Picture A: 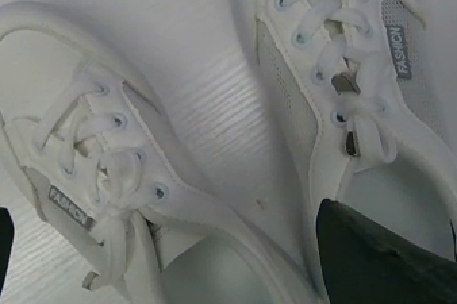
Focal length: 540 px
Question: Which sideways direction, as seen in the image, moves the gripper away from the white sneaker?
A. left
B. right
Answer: B. right

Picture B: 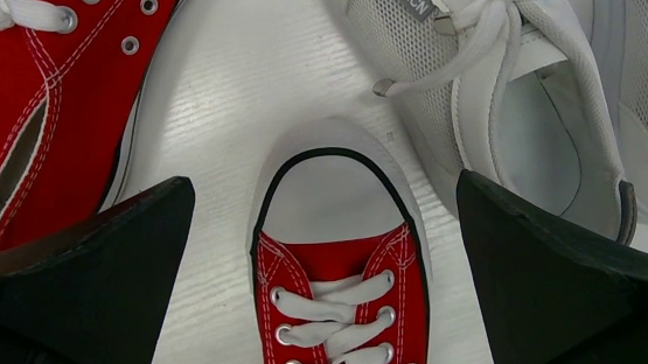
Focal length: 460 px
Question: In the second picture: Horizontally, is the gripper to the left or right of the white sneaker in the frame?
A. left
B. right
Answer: A. left

